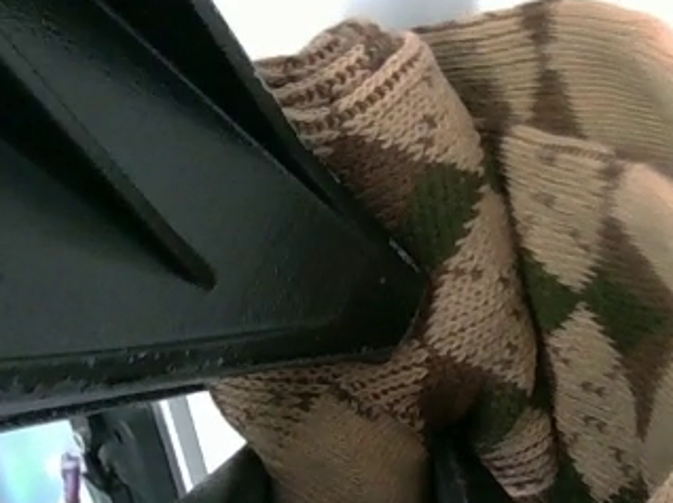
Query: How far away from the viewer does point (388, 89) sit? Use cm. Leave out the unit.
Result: 11.4
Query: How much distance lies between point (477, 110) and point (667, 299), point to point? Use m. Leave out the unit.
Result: 0.041
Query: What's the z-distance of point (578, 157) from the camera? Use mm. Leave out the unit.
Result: 112
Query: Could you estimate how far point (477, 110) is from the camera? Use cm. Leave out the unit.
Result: 12.5
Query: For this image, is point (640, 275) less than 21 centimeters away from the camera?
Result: yes
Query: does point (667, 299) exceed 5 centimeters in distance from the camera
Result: yes
